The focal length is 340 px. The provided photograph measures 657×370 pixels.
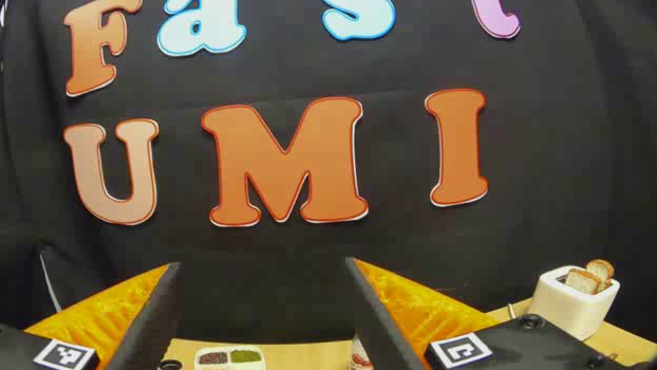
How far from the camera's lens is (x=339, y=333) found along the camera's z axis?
2.551ft

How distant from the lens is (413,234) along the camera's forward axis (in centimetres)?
72.1

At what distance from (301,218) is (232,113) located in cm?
29.8

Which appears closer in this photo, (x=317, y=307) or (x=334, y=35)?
(x=334, y=35)

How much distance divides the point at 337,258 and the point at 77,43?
98.1cm

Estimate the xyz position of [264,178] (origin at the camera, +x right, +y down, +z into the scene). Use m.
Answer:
(-0.135, -0.016, 0.710)

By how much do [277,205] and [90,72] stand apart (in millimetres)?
664

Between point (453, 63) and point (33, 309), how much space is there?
1435 mm

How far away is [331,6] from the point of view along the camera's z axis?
66.2cm

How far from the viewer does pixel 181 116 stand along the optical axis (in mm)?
705

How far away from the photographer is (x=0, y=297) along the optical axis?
57.4 centimetres

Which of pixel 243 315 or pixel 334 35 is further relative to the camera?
pixel 243 315

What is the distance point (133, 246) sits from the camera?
2.525 feet

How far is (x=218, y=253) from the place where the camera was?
0.751m

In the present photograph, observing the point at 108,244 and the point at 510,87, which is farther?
the point at 108,244

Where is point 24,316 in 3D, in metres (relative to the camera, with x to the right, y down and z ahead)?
(-0.876, 0.554, 0.667)

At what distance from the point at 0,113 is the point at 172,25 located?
27.43 inches

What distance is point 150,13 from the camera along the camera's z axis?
68.5 centimetres

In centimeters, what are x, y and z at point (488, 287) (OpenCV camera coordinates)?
(39.1, 29.0, 71.9)

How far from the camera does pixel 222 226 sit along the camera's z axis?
0.739 meters

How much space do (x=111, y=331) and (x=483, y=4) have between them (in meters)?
0.921
